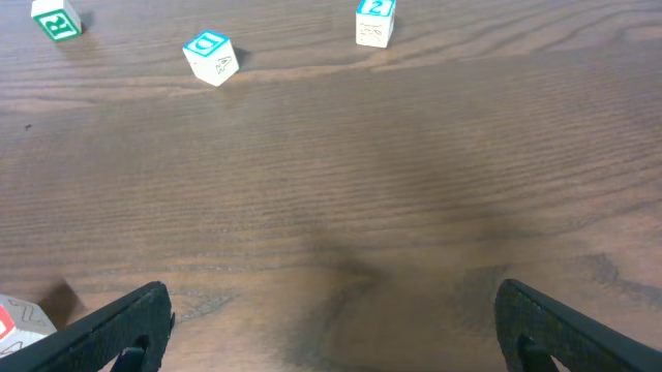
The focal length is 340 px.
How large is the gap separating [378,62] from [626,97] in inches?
7.60

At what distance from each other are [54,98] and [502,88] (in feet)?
1.276

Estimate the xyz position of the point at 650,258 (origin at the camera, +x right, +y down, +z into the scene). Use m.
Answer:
(0.182, 0.042, 0.188)

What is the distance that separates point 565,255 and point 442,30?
22.5 cm

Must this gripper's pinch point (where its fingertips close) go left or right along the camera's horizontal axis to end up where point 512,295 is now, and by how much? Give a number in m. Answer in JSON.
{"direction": "right", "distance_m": 0.048}

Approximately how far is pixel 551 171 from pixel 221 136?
0.780 ft

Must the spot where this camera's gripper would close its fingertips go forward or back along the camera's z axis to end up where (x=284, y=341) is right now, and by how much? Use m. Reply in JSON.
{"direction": "forward", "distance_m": 0.084}

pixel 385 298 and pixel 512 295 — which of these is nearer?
pixel 512 295

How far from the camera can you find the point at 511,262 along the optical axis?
19.2cm

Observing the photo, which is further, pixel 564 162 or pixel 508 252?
pixel 564 162

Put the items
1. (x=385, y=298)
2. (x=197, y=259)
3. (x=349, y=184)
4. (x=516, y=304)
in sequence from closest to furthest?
(x=516, y=304), (x=385, y=298), (x=197, y=259), (x=349, y=184)

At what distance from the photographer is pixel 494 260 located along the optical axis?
0.636 feet

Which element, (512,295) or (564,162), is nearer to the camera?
(512,295)

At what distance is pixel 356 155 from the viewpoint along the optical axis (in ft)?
0.795

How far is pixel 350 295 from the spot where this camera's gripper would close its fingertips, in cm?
9.9

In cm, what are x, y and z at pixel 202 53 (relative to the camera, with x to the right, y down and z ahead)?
(-10.3, -10.8, 27.4)

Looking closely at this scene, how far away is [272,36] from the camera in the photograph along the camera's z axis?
32.8 cm

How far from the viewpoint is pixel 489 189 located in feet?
0.719

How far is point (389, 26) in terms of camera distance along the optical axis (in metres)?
0.291

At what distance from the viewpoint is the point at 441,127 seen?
0.822ft

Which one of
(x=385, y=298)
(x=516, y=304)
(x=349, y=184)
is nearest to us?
(x=516, y=304)

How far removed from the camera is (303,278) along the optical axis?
19.6cm

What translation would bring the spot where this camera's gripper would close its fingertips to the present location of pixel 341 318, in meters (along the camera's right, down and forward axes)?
(0.008, 0.038, 0.088)

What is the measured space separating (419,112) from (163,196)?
19.9 cm

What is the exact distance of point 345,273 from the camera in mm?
196

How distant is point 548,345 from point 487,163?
17.6 centimetres

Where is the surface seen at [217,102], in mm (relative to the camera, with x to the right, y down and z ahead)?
(-93, -69, 283)
